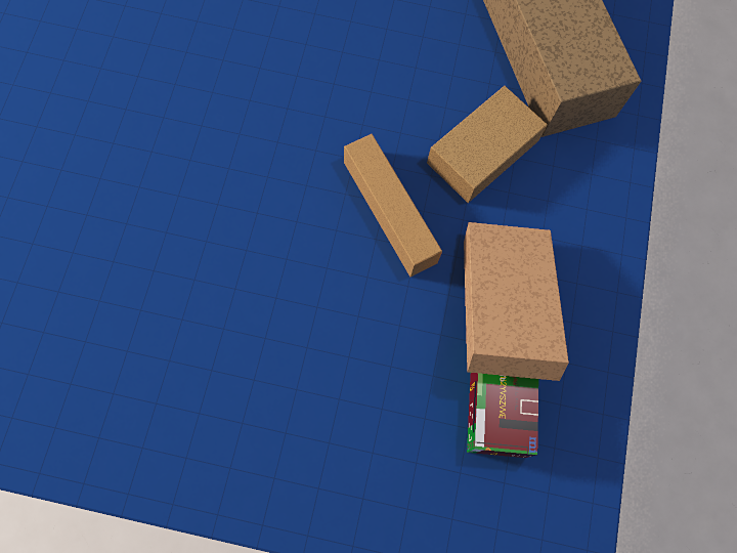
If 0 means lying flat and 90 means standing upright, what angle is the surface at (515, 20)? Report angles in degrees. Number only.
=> 90
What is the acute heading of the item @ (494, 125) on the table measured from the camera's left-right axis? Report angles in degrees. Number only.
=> 43
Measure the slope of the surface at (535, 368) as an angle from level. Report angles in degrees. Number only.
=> 67
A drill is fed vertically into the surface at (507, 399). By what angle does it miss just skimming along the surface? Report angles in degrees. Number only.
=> 90
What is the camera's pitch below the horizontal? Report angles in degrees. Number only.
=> 72
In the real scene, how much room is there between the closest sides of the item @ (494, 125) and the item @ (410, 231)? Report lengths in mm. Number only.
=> 39
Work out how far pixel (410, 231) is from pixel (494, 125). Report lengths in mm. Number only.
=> 127
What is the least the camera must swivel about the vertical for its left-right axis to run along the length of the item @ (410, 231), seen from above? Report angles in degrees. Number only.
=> 62
